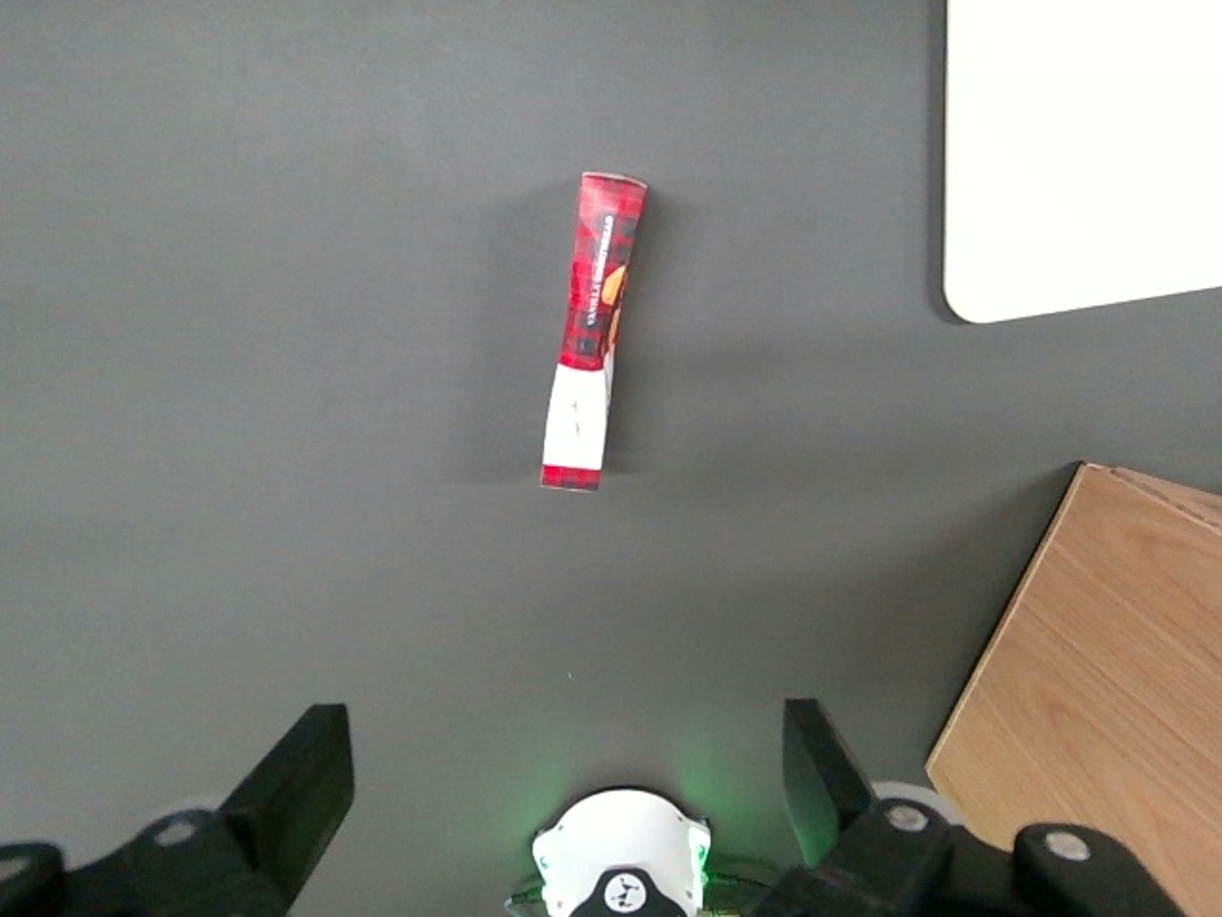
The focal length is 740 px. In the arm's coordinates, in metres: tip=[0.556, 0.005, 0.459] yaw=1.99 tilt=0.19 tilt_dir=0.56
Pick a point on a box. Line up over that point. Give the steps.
Box: at (590, 329)
Where the gripper would land: (579, 366)
Offset right in the image ≈ 0.008 m
Offset up in the image ≈ 0.023 m
Image right, in the arm's axes = (cos(yaw), sin(yaw)) = (cos(1.99), sin(1.99)) = (-0.407, 0.913)
Image up, in the arm's axes = (-sin(yaw), cos(yaw)) = (-0.913, -0.407)
Move = offset right * image right + offset up * image up = 0.008 * (-0.407, 0.913) + 0.023 * (-0.913, -0.407) = (-0.024, -0.002) m
Target = tip + move = (0.556, 0.005) + (-0.024, -0.002) = (0.532, 0.003) m
Distance to move = sqrt((-0.024)^2 + (-0.002)^2) = 0.024 m
Lined up before the move (within 0.02 m)? 0.024 >= 0.02, so no
